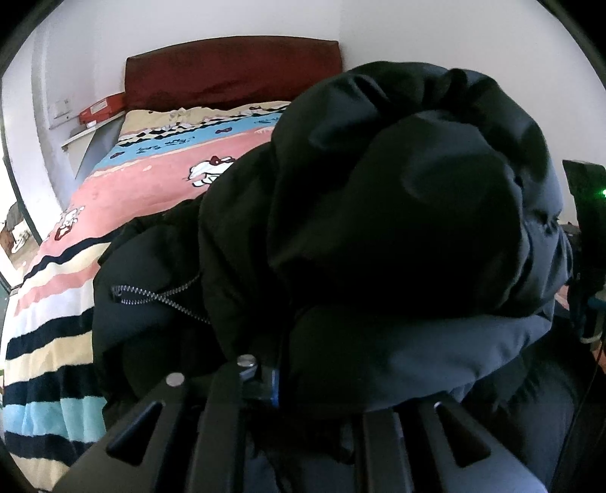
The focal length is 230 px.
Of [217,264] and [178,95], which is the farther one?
[178,95]

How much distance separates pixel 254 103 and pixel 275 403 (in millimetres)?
1506

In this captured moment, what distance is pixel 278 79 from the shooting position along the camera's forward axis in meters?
1.17

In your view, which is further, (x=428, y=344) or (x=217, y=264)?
(x=217, y=264)

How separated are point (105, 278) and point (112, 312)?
0.03m

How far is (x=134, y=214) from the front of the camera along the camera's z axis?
1.139 ft

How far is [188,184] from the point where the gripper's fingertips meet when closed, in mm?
433

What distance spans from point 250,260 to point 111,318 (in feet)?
0.35

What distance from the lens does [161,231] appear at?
167 mm

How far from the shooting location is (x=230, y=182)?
129mm

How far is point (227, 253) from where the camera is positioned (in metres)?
0.11

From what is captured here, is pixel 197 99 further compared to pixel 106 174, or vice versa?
pixel 197 99

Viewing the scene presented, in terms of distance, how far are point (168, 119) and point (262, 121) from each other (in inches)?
22.86

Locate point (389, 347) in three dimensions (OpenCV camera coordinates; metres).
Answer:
(0.025, 0.026, 0.058)

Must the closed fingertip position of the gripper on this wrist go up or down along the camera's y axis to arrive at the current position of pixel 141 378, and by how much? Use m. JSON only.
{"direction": "down", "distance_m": 0.043}

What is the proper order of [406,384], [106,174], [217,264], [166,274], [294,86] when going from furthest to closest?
[294,86] > [106,174] > [166,274] > [217,264] > [406,384]

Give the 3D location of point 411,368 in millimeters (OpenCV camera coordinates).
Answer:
(31, 32, 54)

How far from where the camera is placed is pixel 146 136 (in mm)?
842

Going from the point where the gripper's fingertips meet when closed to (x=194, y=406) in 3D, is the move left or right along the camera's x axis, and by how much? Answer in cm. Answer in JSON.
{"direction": "left", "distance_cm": 3.4}

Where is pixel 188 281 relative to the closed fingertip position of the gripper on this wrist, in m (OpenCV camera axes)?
(-0.072, -0.018, 0.007)

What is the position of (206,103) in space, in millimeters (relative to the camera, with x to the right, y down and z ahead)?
(-555, -907, 1095)

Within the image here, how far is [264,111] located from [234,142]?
1.750 feet

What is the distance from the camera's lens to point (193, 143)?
73.3 cm

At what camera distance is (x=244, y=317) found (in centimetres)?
10.9

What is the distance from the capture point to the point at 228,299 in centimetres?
11.2

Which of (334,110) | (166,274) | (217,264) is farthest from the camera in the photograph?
(166,274)

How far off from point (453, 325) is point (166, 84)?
5.157 feet
